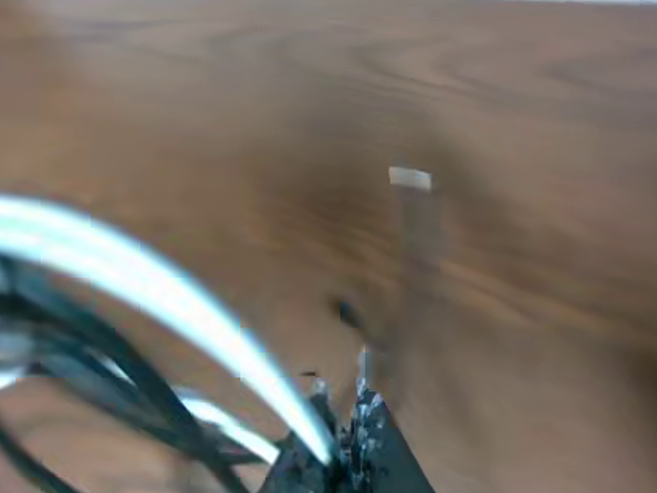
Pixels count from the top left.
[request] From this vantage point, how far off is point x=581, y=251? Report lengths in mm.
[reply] 369
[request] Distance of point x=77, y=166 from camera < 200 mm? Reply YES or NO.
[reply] NO.
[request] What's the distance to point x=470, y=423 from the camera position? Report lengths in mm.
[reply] 330
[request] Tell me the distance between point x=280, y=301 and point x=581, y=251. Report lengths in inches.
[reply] 9.2
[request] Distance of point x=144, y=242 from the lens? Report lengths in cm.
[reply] 49.1
